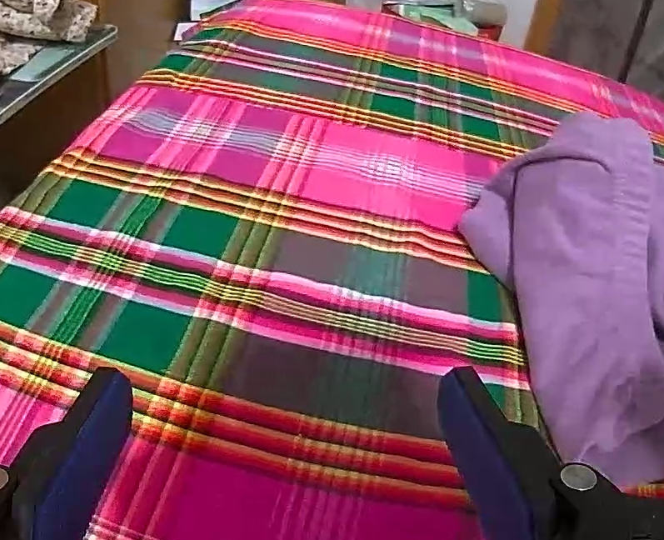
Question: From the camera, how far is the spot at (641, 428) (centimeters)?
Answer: 21.8 cm from the camera.

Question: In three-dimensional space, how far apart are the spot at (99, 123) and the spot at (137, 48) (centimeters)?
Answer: Around 88.1 cm, point to point.

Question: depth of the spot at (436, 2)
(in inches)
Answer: The camera is 42.9 in from the spot at (436, 2).

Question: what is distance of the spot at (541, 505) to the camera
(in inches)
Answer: Roughly 2.9 in.

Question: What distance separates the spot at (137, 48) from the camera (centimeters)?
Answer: Close to 106.9 cm.

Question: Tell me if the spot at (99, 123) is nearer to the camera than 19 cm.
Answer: No

